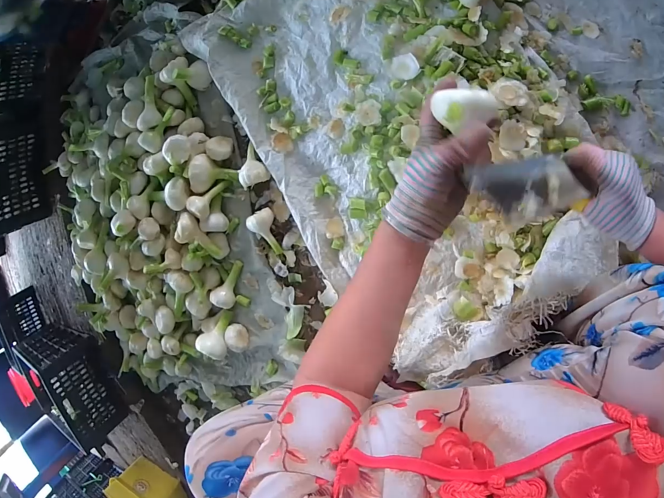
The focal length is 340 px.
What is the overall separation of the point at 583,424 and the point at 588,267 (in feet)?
1.072

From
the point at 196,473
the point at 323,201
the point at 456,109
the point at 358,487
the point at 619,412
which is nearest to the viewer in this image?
the point at 619,412

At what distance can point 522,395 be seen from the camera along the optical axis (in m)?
0.171

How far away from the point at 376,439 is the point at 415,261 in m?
0.164

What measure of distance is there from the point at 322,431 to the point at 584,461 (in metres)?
0.187

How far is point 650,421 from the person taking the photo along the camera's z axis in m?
0.101

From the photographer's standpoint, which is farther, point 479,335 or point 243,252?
point 243,252

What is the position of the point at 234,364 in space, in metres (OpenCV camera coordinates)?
(-0.235, 0.263, 0.733)

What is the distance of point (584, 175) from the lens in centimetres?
22.7

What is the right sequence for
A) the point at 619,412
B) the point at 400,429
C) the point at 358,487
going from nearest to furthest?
1. the point at 619,412
2. the point at 358,487
3. the point at 400,429

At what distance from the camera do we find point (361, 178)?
0.515m

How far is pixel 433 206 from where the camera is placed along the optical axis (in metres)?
0.274

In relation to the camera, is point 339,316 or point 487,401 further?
point 339,316

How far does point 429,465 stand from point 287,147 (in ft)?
1.624

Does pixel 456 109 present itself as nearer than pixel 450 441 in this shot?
No

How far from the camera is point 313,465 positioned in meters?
0.200

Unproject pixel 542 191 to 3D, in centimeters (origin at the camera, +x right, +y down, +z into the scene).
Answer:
(15.1, -4.6, 20.7)

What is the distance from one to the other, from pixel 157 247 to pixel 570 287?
0.697 meters

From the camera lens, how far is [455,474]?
6.07 inches

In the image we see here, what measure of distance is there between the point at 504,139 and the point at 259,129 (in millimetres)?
383

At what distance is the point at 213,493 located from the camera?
0.876ft

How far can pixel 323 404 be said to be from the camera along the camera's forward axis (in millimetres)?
261

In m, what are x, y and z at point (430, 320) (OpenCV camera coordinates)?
(0.153, 0.113, 0.504)
